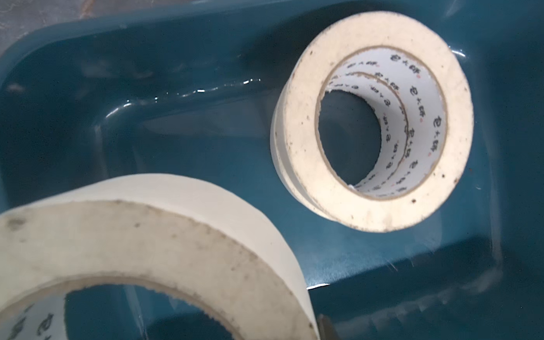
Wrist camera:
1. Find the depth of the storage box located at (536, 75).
0.182m
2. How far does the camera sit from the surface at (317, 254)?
0.218m
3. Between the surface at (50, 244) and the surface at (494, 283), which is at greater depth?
The surface at (494, 283)
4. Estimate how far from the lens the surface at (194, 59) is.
0.179m
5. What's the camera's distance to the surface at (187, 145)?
0.210m
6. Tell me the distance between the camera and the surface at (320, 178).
0.143m
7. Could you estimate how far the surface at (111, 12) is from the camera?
0.209m
